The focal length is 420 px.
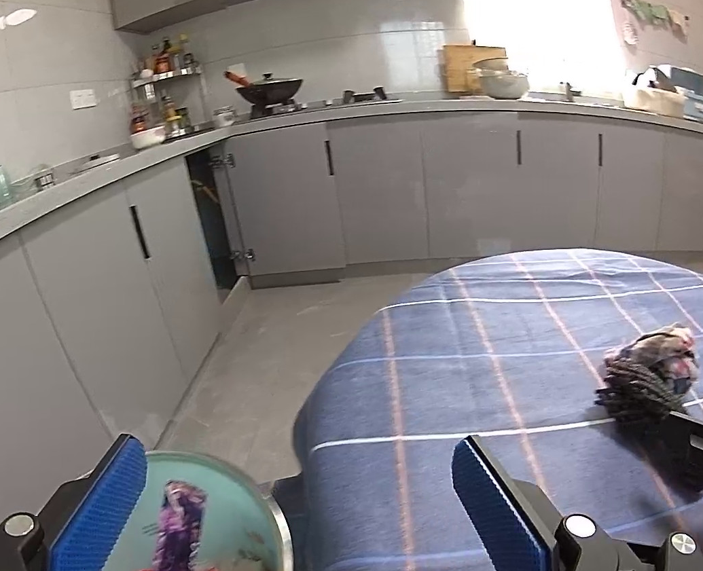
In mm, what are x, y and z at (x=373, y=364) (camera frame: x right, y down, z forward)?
(19, 65, 344)

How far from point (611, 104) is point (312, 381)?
218.0cm

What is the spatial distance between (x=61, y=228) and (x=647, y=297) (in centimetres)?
97.3

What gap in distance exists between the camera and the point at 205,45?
1955 millimetres

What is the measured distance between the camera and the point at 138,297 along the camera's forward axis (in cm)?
96.5

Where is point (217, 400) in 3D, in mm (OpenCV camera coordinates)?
(-421, 361, 1243)

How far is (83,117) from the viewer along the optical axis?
1.441 meters

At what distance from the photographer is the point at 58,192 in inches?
25.67

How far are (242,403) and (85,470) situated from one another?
1.950 feet

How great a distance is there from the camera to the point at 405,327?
15.57 inches

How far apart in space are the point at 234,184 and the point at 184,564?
1.678 meters

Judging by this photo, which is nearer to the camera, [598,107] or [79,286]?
[79,286]

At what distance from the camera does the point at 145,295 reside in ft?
3.291

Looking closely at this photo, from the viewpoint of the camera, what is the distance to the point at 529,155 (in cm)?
165.3

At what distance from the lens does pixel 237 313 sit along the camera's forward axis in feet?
5.731

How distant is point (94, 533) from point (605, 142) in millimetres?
2094

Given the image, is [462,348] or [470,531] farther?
[462,348]

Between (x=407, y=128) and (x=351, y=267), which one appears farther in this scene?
(x=351, y=267)

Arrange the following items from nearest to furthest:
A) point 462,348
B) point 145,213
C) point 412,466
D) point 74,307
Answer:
point 412,466, point 462,348, point 74,307, point 145,213

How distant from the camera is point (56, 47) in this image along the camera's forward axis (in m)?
1.212

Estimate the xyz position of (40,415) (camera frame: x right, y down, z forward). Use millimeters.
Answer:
(-556, 225, 573)

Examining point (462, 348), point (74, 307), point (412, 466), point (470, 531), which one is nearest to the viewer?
point (470, 531)

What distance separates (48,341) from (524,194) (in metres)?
1.805
